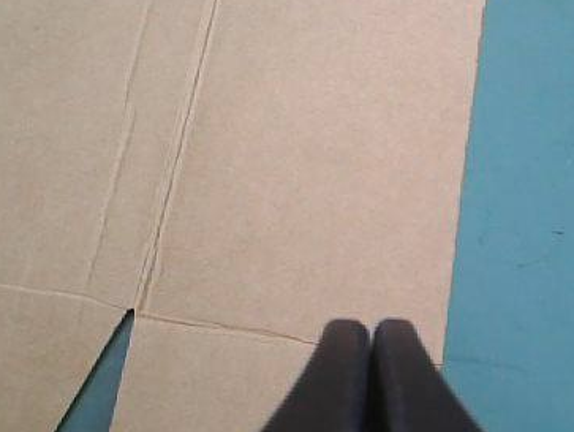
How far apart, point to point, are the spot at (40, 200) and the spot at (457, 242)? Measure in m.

roughly 0.138 m

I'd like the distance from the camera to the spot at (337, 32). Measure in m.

roughly 0.281 m

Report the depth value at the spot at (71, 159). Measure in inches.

roughly 10.4 in

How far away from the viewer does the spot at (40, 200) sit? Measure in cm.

roughly 26.1 cm

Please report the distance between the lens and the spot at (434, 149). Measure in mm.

roughly 272 mm

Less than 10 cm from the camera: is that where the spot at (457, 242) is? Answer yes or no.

no

